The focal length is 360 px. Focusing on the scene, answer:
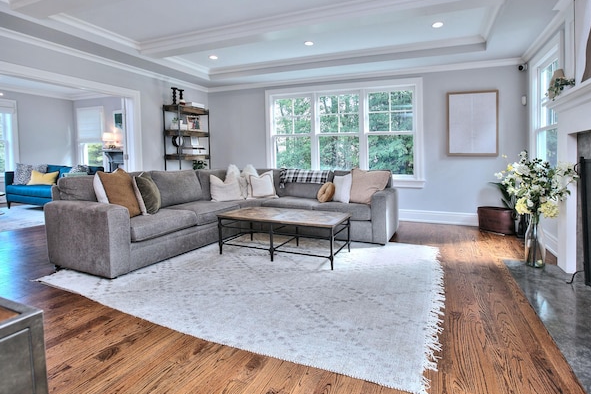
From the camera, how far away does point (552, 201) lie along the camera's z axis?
303cm

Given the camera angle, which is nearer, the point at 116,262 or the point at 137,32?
the point at 116,262

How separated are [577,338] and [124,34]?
508cm

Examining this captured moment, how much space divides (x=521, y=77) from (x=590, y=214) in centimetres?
295

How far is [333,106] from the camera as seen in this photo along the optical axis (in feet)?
19.7

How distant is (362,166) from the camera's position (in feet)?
19.2

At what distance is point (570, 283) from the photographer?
104 inches

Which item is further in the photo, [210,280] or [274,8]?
[274,8]

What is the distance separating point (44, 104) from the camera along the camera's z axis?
8.59 meters

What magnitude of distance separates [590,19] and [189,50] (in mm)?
4021

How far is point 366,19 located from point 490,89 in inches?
99.9

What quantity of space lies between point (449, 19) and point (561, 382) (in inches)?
138

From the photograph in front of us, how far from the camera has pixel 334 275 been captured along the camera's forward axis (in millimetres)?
3049

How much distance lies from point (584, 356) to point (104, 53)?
18.0 ft

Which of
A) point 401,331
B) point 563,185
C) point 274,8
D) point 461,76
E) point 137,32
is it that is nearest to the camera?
point 401,331

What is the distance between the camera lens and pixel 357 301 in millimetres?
2516

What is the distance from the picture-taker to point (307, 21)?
3631 millimetres

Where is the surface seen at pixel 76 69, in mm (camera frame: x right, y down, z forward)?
(-2750, -1605, 4532)

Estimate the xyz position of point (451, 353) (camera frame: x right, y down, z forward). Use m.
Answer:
(0.81, 0.81, 1.85)

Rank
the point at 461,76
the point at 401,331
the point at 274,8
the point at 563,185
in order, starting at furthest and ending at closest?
the point at 461,76 → the point at 274,8 → the point at 563,185 → the point at 401,331

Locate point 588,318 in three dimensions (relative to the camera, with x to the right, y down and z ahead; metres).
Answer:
(1.76, 0.73, 2.12)

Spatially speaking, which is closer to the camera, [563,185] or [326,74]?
[563,185]

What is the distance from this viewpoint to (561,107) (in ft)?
9.63
